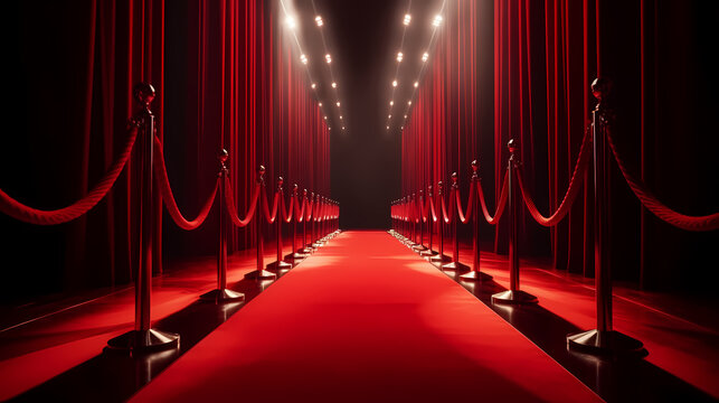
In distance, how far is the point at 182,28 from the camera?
7551 millimetres

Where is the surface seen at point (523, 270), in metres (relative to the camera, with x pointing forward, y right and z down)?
(5.05, 1.87, 0.78)

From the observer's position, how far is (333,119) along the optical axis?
21.6 metres

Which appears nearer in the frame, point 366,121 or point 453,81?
point 453,81

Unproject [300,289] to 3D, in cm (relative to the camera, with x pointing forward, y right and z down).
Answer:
(388, -52, 77)

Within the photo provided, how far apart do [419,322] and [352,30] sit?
10.3 metres

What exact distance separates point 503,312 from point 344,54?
11719 mm

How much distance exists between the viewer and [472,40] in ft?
28.1

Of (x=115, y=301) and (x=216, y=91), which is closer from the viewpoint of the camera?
(x=115, y=301)

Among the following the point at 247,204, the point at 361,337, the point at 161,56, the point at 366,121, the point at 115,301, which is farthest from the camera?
the point at 366,121

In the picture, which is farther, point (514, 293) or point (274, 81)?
point (274, 81)

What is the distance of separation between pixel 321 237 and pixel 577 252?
8273 millimetres

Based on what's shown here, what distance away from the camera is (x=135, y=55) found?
432 centimetres

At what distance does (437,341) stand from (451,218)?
371 centimetres

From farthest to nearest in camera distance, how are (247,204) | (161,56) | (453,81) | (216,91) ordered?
(453,81)
(247,204)
(216,91)
(161,56)

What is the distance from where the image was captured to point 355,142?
21.7 m

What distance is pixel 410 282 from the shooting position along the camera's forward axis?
4273 millimetres

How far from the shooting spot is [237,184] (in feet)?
23.8

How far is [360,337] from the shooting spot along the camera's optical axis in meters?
2.35

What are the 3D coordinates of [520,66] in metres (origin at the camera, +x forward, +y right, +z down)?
(6.26, 2.27, -1.90)

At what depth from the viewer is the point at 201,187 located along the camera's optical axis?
6719 millimetres

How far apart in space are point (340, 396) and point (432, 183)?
450 inches

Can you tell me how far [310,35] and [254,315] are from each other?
421 inches
